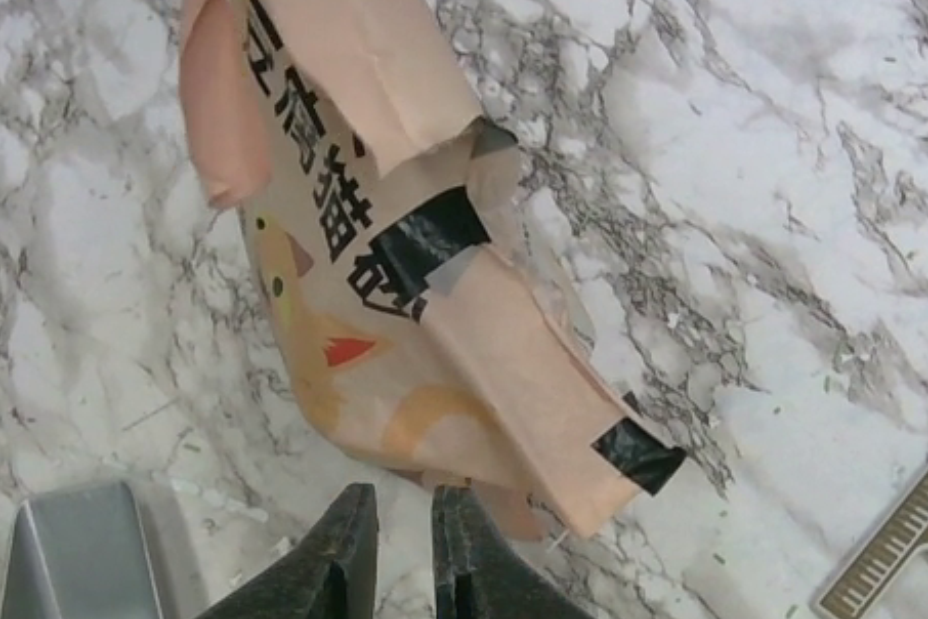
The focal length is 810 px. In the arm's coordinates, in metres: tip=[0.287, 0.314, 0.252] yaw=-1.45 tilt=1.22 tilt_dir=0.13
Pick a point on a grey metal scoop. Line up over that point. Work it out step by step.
Grey metal scoop: at (80, 579)
Going straight down, the gripper lands at: (441, 608)
Offset right in the image: about -0.164 m
Offset up in the image: about 0.015 m
Image right, in the arm's axes = (cos(yaw), sin(yaw)) = (cos(-1.45), sin(-1.45)) = (0.121, -0.993)
Image up, in the arm's axes = (-sin(yaw), cos(yaw)) = (0.993, 0.121)
Move = offset right * image right + offset up * image up = -0.164 * (0.121, -0.993) + 0.015 * (0.993, 0.121) = (-0.005, 0.165) m
Goal = tip + move = (0.287, 0.314) + (-0.005, 0.165) = (0.282, 0.479) m
Length of the move = sqrt((-0.005)^2 + 0.165^2) = 0.165 m
Already lined up (within 0.02 m)? 0.165 >= 0.02, so no
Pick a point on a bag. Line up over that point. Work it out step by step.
Bag: at (435, 359)
Going straight down, the gripper lands at: (441, 608)
Offset right in the image: about 0.004 m
Offset up in the image: about 0.063 m
Image right, in the arm's axes = (cos(yaw), sin(yaw)) = (cos(-1.45), sin(-1.45)) = (0.121, -0.993)
Image up, in the arm's axes = (-sin(yaw), cos(yaw)) = (0.993, 0.121)
Move = offset right * image right + offset up * image up = 0.004 * (0.121, -0.993) + 0.063 * (0.993, 0.121) = (0.063, 0.004) m
Goal = tip + move = (0.287, 0.314) + (0.063, 0.004) = (0.350, 0.318) m
Length of the move = sqrt(0.063^2 + 0.004^2) = 0.063 m
Already lined up (within 0.02 m)? 0.063 >= 0.02, so no
